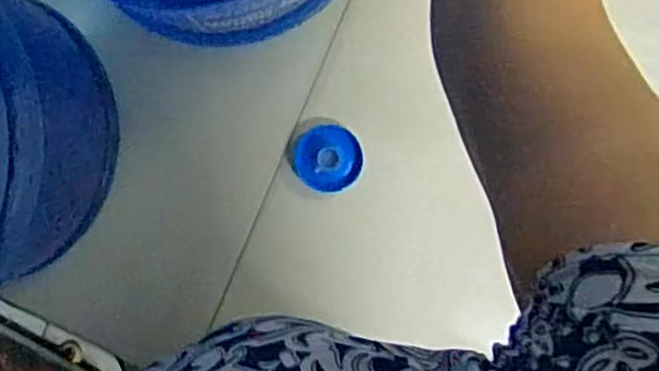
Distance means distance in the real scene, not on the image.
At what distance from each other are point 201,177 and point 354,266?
15.6 cm

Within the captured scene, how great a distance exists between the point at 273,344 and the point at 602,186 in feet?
0.539

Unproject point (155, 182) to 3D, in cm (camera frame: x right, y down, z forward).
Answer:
(-16.0, -0.3, 61.1)

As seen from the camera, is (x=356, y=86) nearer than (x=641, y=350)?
No

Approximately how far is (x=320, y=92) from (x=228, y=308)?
8.30 inches

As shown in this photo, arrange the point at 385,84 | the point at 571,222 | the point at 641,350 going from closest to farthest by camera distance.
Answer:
the point at 641,350
the point at 571,222
the point at 385,84

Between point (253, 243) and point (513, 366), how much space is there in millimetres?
399

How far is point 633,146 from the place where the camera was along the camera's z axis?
1.059 feet

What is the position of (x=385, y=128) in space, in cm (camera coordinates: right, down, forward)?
(4.4, -4.9, 59.2)

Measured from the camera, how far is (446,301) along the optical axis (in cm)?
56.8

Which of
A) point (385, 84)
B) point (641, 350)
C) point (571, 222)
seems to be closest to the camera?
point (641, 350)

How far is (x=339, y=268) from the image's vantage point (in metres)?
0.608

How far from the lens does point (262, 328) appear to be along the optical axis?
35.7 centimetres

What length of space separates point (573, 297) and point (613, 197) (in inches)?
3.70

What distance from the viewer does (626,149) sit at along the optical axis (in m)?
0.325

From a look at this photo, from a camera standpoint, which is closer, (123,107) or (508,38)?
(508,38)

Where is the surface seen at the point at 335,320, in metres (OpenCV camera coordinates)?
(0.001, 0.113, 0.603)

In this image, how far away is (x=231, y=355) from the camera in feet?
1.109

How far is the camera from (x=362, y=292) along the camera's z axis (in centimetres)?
59.9

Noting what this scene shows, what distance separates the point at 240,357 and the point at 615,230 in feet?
0.575

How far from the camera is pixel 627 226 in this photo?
1.057 ft

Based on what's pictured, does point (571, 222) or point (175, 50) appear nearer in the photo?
point (571, 222)

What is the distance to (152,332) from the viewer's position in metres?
0.600
